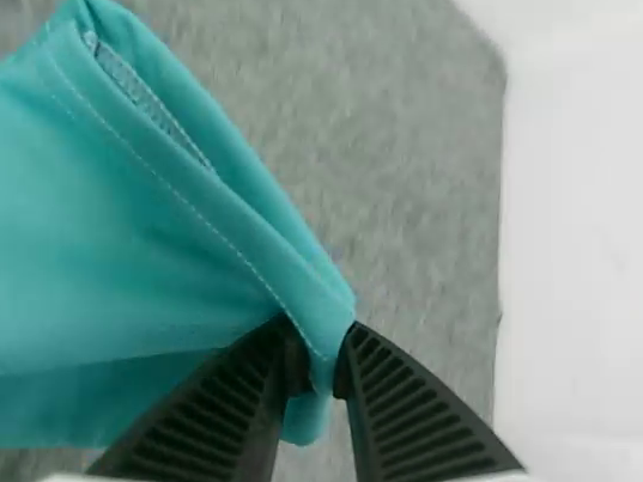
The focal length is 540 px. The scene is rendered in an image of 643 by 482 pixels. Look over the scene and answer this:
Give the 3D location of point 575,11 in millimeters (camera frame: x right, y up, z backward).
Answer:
(259, 235, -533)

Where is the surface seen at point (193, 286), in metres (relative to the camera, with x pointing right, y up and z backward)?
(-0.034, -0.012, -0.145)

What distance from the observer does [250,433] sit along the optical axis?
0.307 feet

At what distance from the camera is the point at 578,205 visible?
0.50 meters

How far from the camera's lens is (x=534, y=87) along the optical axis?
57.5 cm

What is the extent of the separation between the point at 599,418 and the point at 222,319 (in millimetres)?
412

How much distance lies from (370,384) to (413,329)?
0.32m

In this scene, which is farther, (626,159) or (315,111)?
(626,159)

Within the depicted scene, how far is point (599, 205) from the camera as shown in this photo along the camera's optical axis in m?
0.49

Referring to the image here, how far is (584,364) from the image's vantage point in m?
0.46

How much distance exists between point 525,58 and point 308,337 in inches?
22.26

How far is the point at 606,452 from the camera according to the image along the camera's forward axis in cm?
43.0

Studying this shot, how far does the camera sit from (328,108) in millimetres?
372

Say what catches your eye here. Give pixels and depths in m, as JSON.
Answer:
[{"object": "teal shirt", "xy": [103, 236], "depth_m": 0.143}]

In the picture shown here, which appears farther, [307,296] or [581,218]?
[581,218]

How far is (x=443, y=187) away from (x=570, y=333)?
17.3cm

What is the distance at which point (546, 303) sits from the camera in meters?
0.50
